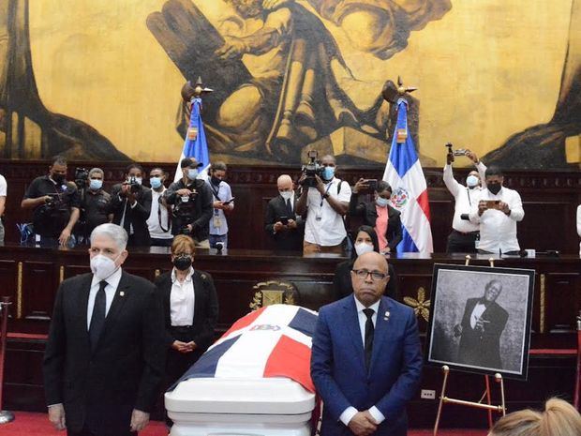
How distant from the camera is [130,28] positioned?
11516mm

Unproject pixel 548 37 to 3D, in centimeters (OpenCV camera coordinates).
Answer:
(379, -266, 1107)

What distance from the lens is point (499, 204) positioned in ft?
24.9

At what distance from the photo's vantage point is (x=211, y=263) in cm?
696

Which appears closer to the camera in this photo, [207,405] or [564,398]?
[207,405]

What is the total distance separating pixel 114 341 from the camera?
12.9 feet

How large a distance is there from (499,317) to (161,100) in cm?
759

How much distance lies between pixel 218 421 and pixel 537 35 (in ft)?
30.2

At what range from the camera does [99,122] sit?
1154 centimetres

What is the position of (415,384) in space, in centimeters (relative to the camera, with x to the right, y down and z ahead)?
(67, 89, 404)

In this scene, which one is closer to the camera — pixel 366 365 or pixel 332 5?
pixel 366 365

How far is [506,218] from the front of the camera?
26.2 feet

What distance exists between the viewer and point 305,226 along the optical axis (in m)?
8.58

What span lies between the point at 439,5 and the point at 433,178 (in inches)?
101

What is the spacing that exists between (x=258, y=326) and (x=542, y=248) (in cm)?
719

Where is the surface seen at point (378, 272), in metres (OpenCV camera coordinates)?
(0.48, 0.30, 4.10)

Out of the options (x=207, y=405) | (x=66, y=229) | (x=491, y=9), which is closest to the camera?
(x=207, y=405)

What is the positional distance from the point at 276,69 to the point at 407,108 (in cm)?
205

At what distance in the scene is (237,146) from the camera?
1130 centimetres

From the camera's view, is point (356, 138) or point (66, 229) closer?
point (66, 229)

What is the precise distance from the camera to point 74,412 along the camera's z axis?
153 inches

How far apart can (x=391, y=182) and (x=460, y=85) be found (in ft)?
6.88

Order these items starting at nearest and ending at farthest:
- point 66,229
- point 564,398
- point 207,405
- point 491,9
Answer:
point 207,405
point 564,398
point 66,229
point 491,9
